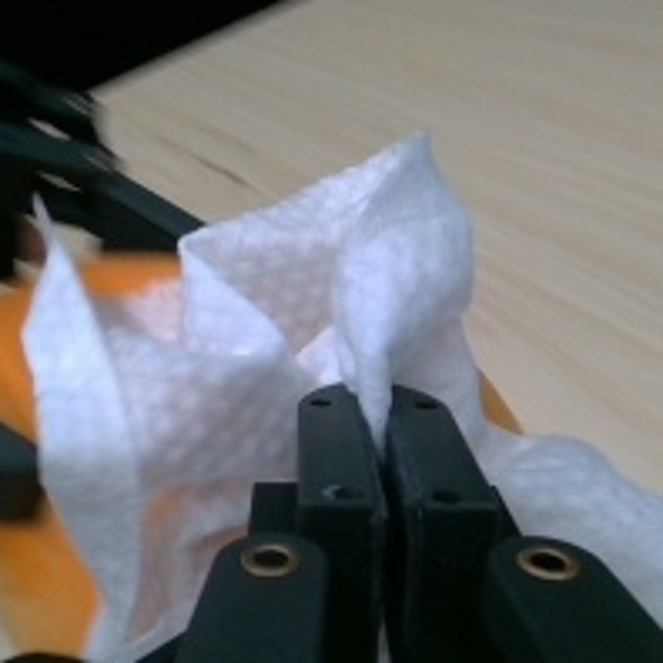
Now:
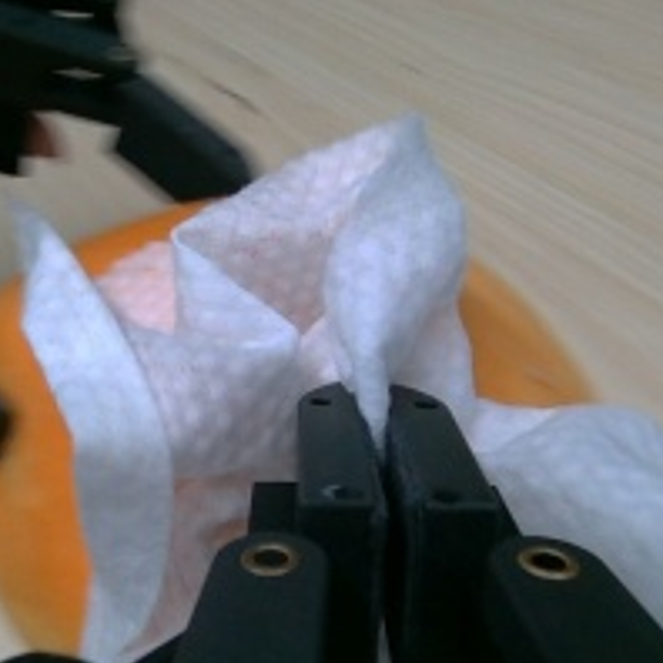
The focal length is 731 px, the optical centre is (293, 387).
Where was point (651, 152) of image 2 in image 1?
[613, 194]
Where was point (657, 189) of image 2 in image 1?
[621, 228]
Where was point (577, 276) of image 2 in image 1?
[549, 315]
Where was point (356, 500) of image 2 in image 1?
on the gripper
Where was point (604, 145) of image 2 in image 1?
[569, 192]
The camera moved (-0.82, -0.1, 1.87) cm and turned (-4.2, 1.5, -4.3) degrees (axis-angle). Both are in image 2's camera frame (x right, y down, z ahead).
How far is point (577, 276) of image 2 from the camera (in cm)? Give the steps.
Match in image 1: (549, 315)
Lens distortion: small
Without the rotation = (549, 315) rotated by (4.2, -1.5, 4.3) degrees = (537, 280)
Shift in x = 537 − 577 = -40 px
Pixels from centre = 537 − 293 = 244 px
Depth = (focal length × move right − pixels from centre × move ahead) / shift = (731 × (-0.82) − 244 × 1.87) / (-40) = (-599.42 − 456.28) / (-40) = -1055.7 / (-40) = 26.4 cm
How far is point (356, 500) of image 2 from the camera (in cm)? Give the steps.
Match in image 1: it moves with the camera, so can't triangulate
Depth ≈ 7.4 cm
